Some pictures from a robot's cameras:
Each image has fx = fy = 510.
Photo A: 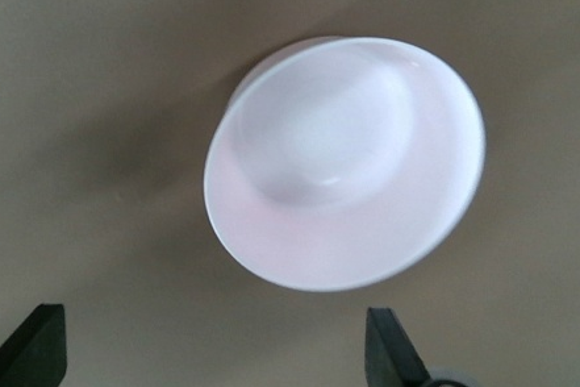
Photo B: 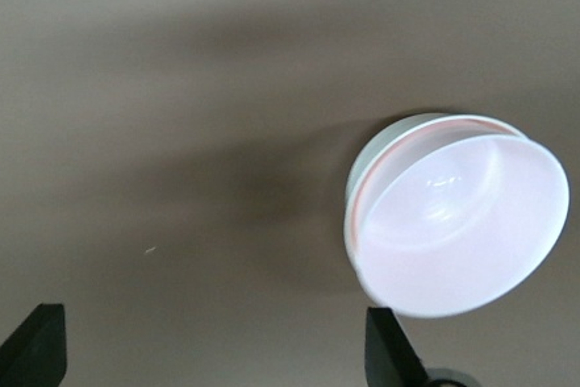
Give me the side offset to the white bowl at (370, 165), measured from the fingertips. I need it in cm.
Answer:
Approximately 7.9cm right.
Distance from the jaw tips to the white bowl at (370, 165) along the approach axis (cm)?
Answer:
Something like 13.0cm.
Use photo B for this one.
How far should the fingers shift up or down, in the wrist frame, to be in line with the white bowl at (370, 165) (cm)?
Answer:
Estimate: 2.8cm up.
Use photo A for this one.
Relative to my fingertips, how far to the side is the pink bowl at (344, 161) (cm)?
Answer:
Something like 5.9cm right.
